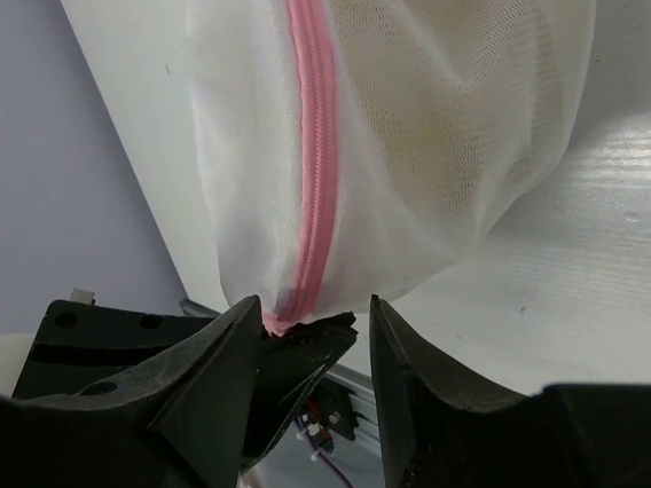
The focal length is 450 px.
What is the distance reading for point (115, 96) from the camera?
57.1cm

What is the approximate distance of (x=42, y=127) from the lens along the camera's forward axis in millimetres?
599

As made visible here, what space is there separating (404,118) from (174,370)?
0.302ft

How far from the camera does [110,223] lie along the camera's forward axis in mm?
661

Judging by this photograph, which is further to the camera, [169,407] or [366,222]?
[366,222]

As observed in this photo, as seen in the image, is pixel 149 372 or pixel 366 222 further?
pixel 366 222

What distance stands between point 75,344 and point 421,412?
0.502ft

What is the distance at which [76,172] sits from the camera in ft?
2.056

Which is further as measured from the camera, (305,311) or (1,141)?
(1,141)

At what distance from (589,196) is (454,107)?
0.357 ft

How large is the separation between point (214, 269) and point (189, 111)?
0.691ft

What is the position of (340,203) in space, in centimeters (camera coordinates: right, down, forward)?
(0.4, -1.2, 12.9)

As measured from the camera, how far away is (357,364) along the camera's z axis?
0.422m

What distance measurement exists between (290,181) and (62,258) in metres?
0.609

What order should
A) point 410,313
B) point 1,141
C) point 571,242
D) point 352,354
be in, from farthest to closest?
point 1,141 > point 352,354 > point 410,313 > point 571,242

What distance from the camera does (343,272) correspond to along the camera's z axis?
0.142 m

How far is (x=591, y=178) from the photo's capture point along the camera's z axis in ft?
0.654

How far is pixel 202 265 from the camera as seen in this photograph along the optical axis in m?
0.601

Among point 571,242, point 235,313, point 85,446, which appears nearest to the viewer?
point 85,446

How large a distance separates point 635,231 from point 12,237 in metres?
0.672

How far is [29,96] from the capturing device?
0.587 m

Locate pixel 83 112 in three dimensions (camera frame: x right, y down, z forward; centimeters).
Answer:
(-33.7, -18.2, 62.7)

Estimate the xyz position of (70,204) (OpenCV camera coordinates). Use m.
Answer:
(-0.355, -0.055, 0.626)
